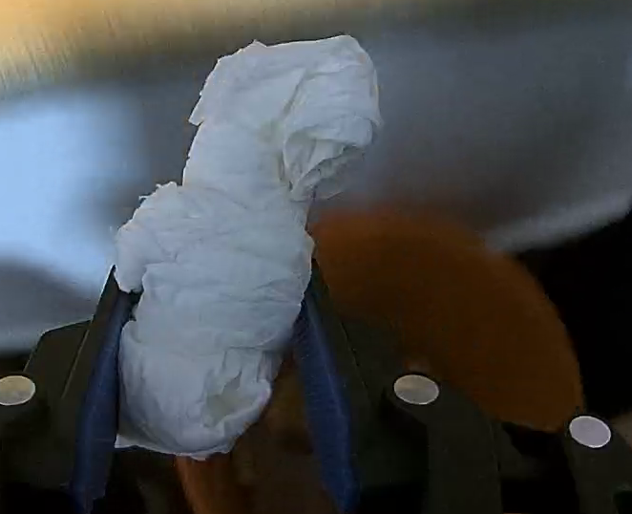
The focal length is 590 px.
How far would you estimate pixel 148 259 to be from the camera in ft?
0.329

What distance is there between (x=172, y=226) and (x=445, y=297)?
33.0 centimetres

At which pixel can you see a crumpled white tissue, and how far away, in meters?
(243, 247), 0.101 meters

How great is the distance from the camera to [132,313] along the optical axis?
10.2cm

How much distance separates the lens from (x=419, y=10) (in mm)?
179

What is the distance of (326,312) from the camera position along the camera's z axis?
10.6 cm

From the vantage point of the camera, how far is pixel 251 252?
0.101m

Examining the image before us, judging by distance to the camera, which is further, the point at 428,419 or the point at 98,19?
the point at 98,19

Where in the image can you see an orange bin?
[453, 379]

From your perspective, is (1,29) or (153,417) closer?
(153,417)

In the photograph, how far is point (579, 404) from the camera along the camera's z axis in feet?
1.041

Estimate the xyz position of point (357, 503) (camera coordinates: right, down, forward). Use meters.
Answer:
(0.007, 0.033, 0.075)

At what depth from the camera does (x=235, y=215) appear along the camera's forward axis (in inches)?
4.02

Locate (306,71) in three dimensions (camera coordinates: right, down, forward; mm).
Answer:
(-1, -36, 109)

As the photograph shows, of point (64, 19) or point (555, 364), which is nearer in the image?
point (64, 19)

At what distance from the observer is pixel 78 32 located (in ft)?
0.482

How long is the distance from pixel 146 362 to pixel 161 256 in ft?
0.062

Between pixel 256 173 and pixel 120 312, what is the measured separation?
3.5 cm

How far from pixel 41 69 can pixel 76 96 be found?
24 millimetres
